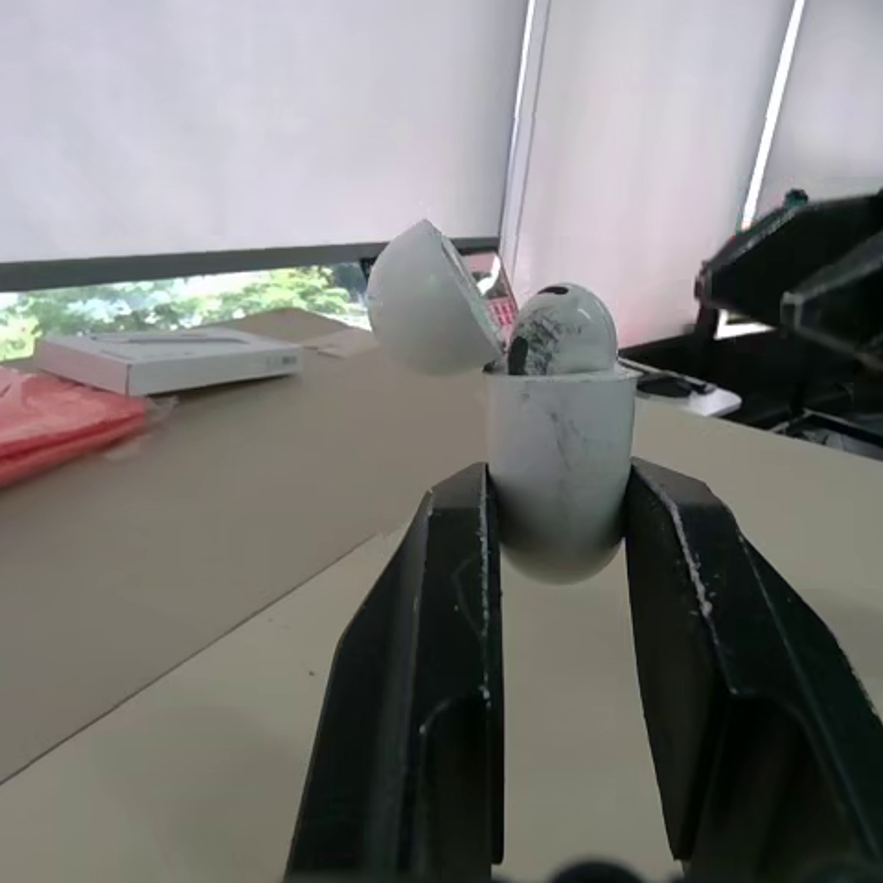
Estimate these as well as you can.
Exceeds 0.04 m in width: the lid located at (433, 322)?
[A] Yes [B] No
[B]
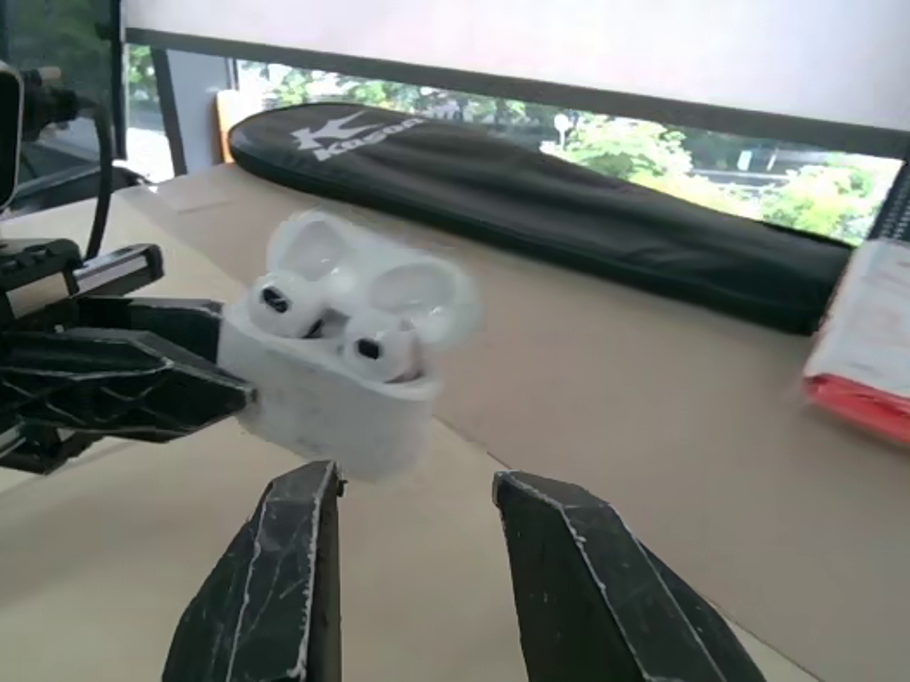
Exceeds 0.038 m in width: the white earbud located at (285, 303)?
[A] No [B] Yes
[A]
